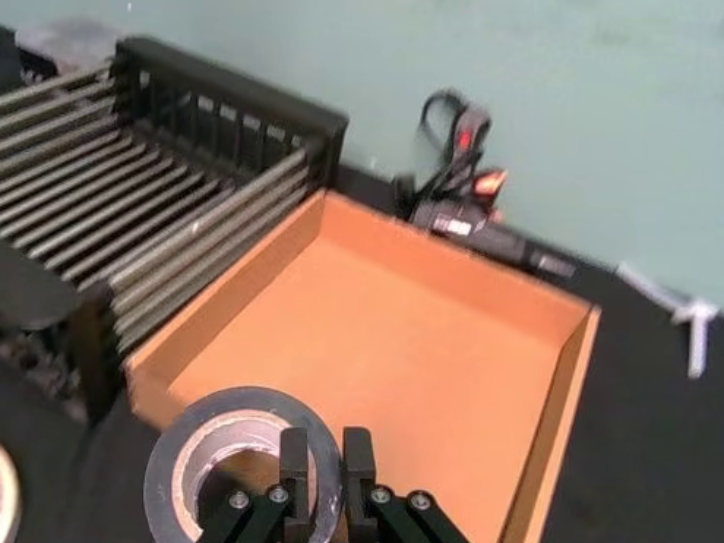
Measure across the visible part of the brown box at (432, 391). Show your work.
True size ≈ 20.2 cm
Edge pixels: (208, 288), (563, 452)
Size in the image = √((563 - 208)² + (452 - 288)²) = 391 px
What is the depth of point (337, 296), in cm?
39.5
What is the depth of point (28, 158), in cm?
43.6
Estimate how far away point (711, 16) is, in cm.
33.8
